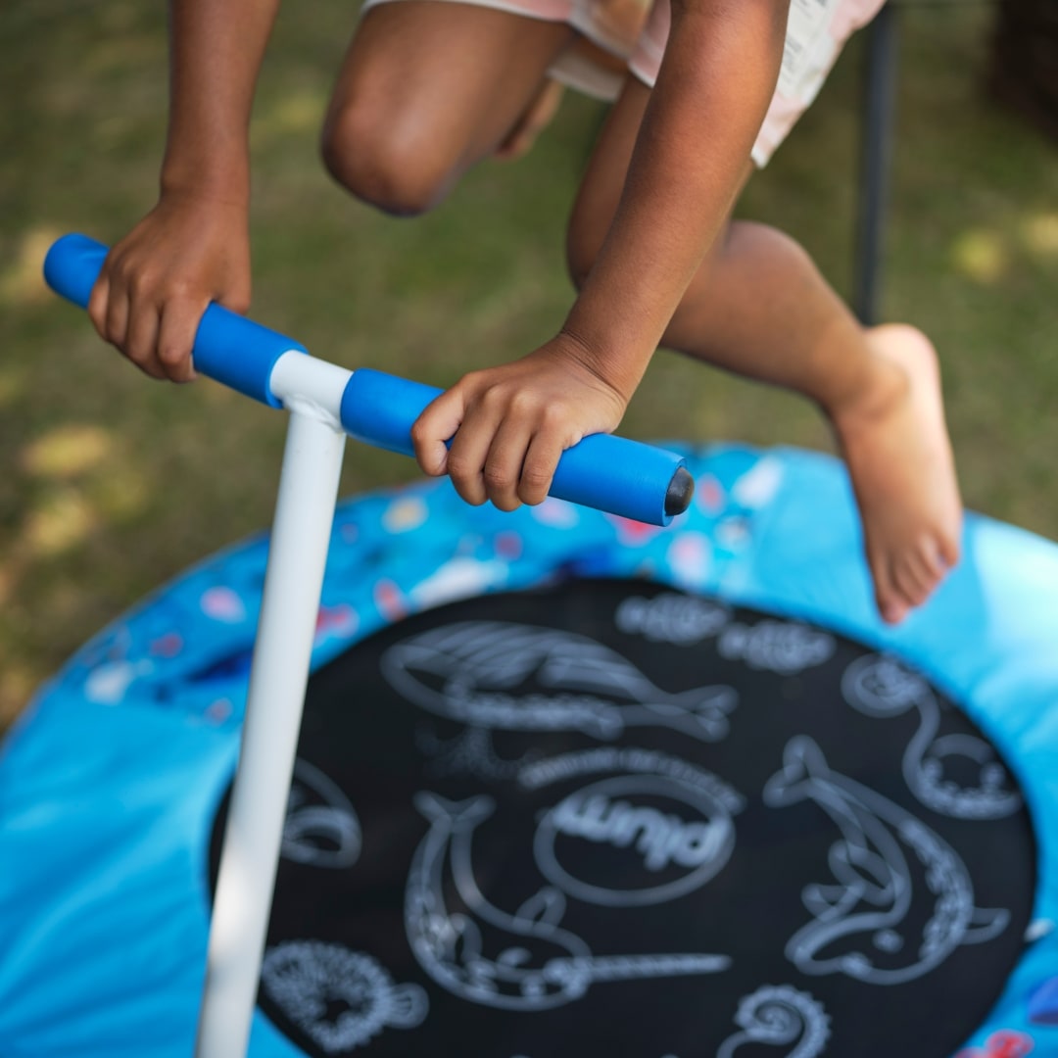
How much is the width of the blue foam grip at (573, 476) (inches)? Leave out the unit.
1.2

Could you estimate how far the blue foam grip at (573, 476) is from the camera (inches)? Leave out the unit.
36.6

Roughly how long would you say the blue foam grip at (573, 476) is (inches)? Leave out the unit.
6.7

